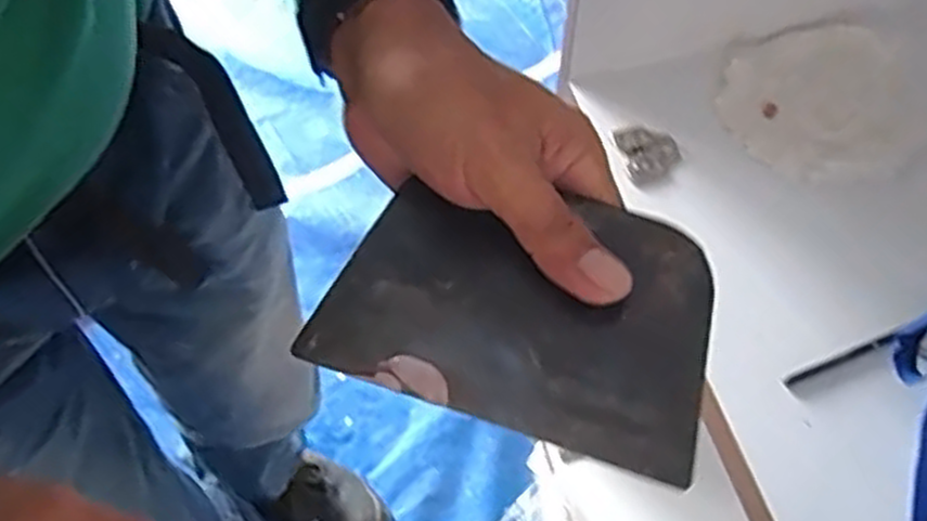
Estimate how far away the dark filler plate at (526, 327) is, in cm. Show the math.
Edges: (304, 324), (696, 459)
True size ≈ 15.2 cm
Apparent size = √((696 − 304)² + (459 − 324)²) = 415 px
Focal length ≈ 850 px
Depth = focal length × true size / apparent size = 850 × 15.2 / 415 = 31.1 cm
